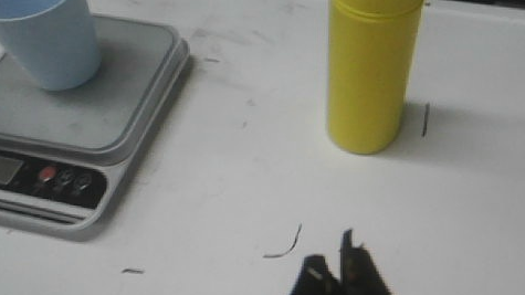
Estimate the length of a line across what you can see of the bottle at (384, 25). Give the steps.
Physical size ≈ 5.8 cm
Edge pixels: (329, 19), (417, 29)
Size in the image = √((417 - 329)² + (29 - 19)²) = 89 px
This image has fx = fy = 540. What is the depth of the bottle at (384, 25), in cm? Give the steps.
Distance from the camera = focal length × physical size / size in the image = 540 × 5.8 / 89 = 35.2 cm
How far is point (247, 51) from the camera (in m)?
0.525
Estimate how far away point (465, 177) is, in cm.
44.0
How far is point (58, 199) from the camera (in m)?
0.397
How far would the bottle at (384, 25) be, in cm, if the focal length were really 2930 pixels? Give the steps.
Distance from the camera = focal length × physical size / size in the image = 2930 × 5.8 / 89 = 190.9 cm
